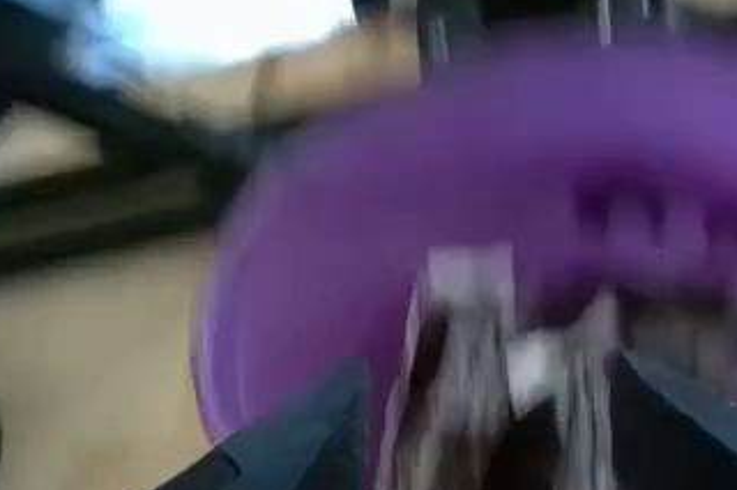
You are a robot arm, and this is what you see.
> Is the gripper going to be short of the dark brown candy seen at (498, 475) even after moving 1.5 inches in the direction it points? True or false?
true
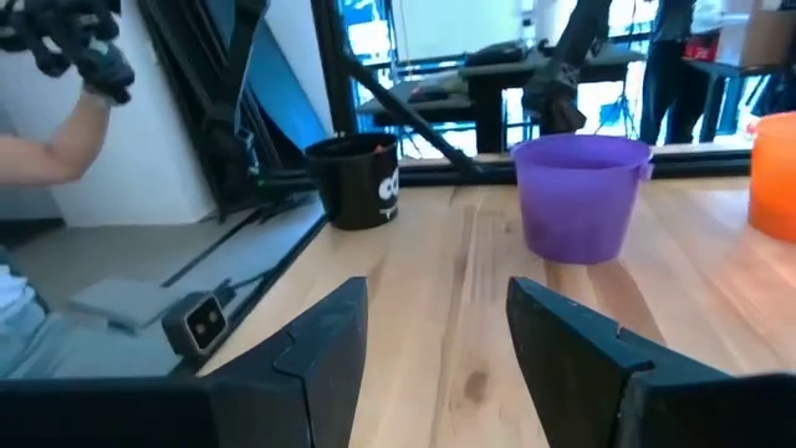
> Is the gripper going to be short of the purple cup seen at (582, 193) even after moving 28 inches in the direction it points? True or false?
false
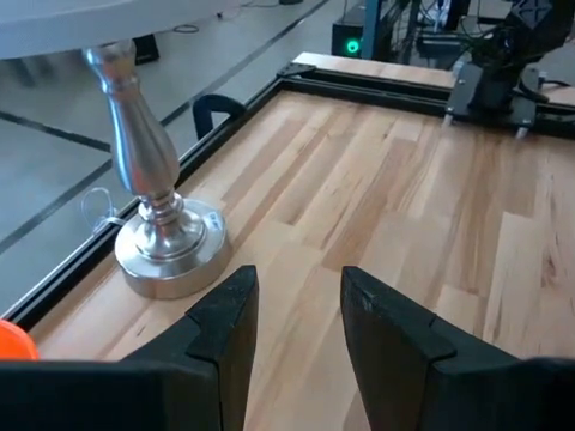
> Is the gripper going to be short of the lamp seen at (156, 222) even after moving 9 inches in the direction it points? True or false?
true
